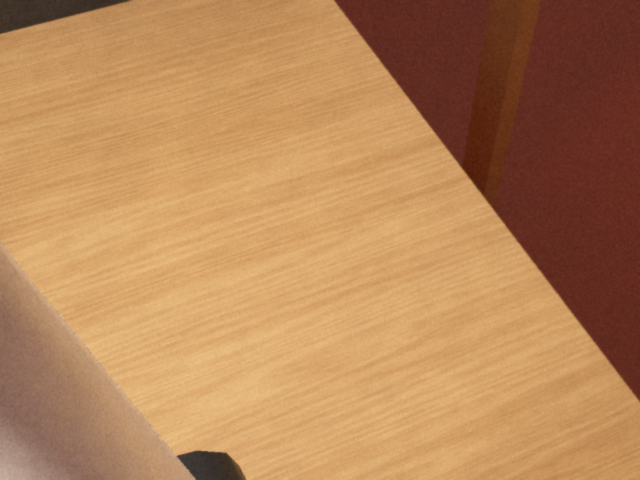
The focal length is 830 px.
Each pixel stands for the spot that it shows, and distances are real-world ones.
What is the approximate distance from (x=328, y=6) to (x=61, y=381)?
75.8 centimetres

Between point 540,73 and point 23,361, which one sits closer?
point 23,361

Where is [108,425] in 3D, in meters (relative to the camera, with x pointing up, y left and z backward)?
(-0.052, 0.059, -0.231)

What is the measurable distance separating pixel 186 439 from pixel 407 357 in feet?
0.563

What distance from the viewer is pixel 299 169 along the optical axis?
746 millimetres

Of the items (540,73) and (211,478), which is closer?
(211,478)

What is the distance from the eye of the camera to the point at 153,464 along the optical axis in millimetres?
265

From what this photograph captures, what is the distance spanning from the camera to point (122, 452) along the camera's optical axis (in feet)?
0.780

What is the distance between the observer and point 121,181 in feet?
2.428

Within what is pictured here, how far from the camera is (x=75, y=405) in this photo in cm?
21.0

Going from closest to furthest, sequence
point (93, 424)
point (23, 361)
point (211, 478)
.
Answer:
1. point (23, 361)
2. point (93, 424)
3. point (211, 478)

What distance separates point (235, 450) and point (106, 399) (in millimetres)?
355

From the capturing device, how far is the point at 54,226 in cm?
70.8

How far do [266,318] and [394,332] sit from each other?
0.100m

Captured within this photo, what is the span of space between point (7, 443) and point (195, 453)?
0.806ft

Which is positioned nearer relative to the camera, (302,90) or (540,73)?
(302,90)

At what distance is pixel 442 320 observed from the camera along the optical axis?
0.640 meters

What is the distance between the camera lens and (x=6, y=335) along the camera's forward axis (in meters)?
0.179

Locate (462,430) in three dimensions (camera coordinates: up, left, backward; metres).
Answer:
(-0.134, -0.100, -0.582)

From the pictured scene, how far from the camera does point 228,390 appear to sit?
605mm

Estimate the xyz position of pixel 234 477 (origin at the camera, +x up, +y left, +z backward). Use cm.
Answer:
(-12.3, 4.4, -43.0)

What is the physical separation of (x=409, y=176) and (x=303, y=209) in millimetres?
101

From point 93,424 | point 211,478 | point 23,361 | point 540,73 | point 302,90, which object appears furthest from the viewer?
point 540,73
